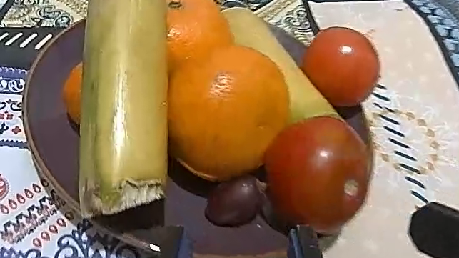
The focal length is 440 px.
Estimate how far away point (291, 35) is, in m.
0.325
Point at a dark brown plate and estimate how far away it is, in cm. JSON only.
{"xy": [53, 139], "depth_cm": 19.7}
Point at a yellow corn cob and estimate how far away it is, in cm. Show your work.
Pixel: (124, 48)
Edge pixels: (82, 87), (166, 87)
Apparent size = 166 - 82 = 84 px
Actual size ~ 3.4 cm
Distance = focal length * actual size / apparent size = 440 * 3.4 / 84 = 17.8 cm
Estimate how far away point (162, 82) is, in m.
0.178
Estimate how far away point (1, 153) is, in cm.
19.9
